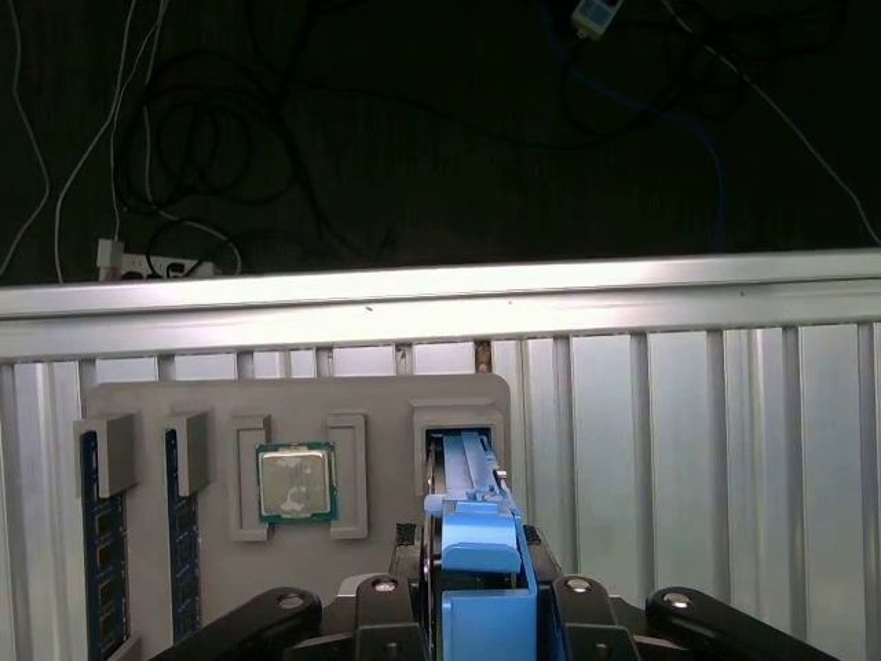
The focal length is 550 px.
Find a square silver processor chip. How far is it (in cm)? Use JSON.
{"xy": [292, 471], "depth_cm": 25.3}
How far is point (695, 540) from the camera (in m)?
0.281
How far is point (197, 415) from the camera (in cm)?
25.4
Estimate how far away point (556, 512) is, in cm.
27.8
